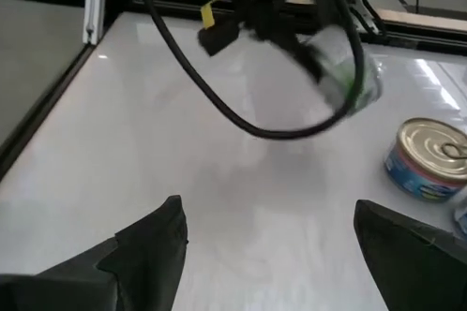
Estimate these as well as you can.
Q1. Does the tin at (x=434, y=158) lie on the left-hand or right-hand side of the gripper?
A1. Going by the photo, right.

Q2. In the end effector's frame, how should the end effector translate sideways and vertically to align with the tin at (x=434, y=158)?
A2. It's 6.8 inches to the right and 1.8 inches down.

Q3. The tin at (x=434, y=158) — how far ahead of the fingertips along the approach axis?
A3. 7.1 inches ahead.

